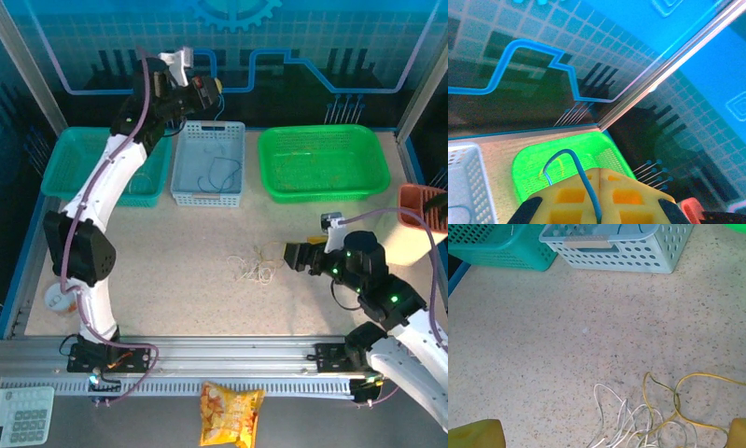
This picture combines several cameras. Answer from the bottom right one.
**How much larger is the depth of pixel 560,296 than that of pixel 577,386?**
about 112 mm

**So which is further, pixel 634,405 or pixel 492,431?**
pixel 634,405

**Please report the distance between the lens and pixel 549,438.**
about 359 mm

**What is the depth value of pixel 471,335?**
about 568 mm

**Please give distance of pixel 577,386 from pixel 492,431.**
about 289 mm

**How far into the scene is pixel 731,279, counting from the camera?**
about 336 mm

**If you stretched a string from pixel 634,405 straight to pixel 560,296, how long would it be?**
about 240 mm

